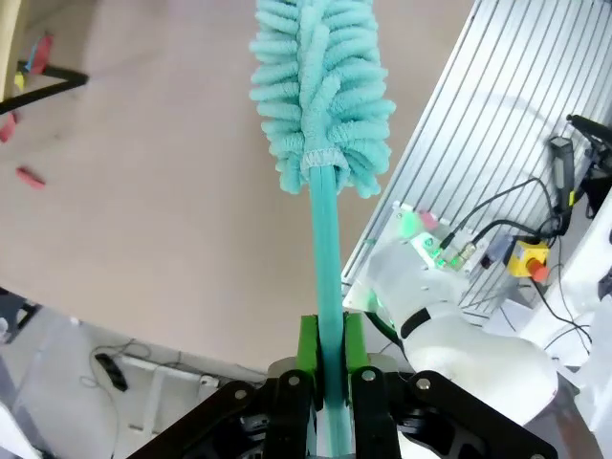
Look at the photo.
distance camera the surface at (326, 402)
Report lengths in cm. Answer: Its depth is about 12.5 centimetres.
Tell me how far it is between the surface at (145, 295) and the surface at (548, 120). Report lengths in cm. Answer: About 78.8 centimetres apart.
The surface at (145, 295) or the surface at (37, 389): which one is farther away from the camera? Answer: The surface at (37, 389) is more distant.
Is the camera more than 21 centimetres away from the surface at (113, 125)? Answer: yes
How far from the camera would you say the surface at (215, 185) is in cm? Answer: The surface at (215, 185) sits about 41.1 centimetres away.
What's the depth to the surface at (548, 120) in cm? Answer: Close to 54.5 centimetres.
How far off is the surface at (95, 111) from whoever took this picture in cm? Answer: Its depth is about 34.2 centimetres.
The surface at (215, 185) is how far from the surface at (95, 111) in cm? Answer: 18.1 centimetres or so.
